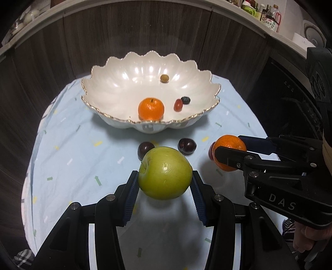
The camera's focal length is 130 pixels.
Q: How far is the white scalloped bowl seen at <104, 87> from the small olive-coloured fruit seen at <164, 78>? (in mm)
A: Approx. 154 mm
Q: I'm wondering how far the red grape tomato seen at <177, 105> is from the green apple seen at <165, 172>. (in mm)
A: Approx. 188 mm
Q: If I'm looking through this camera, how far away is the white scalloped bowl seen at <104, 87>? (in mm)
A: Approx. 252 mm
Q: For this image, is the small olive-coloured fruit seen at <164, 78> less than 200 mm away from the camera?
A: No
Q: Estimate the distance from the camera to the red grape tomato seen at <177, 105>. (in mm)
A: Approx. 252 mm
